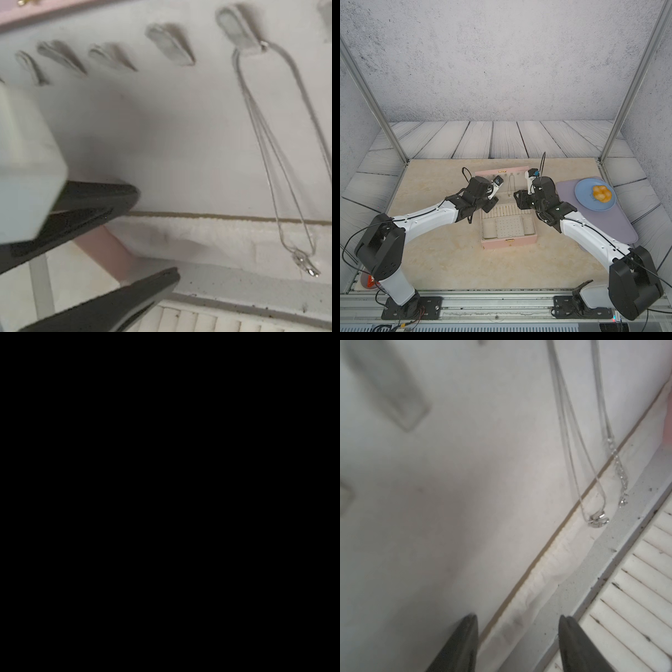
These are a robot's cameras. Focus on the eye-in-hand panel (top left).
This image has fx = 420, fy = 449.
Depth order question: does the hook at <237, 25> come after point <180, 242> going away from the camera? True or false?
False

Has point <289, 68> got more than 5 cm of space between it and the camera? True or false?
True

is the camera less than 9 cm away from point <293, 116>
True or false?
False

